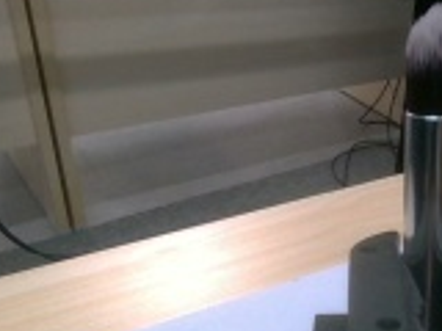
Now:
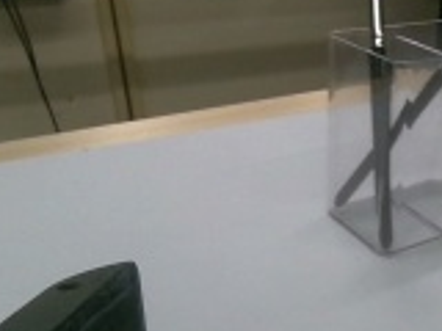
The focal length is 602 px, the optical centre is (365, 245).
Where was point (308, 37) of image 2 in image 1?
[262, 36]
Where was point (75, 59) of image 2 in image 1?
out of view
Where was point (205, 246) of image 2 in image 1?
out of view
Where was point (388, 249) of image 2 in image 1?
out of view
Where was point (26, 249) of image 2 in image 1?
out of view
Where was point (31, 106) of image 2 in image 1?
out of view
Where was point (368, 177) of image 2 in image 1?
out of view
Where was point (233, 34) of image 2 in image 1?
[174, 32]
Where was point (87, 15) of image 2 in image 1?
out of view
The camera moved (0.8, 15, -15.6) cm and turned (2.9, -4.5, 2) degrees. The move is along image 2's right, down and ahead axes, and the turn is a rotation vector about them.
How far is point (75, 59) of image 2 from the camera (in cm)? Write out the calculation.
In image 1: out of view, so can't triangulate
Depth by eye ≈ 133.6 cm
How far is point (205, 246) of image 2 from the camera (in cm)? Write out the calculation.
In image 1: out of view, so can't triangulate
Depth by eye ≈ 30.9 cm
